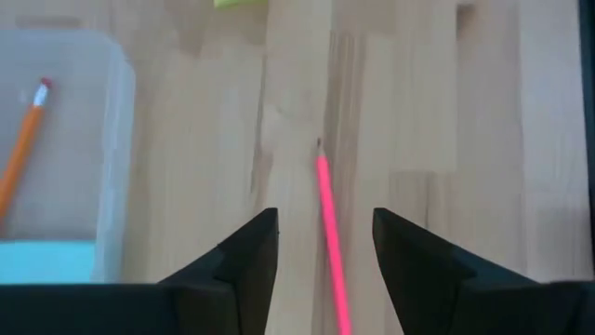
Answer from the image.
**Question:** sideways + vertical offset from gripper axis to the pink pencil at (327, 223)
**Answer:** The gripper should go 0.8 centimeters right and 4.4 centimeters down.

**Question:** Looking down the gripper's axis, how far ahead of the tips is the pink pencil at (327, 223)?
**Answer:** The pink pencil at (327, 223): 7.6 centimeters.

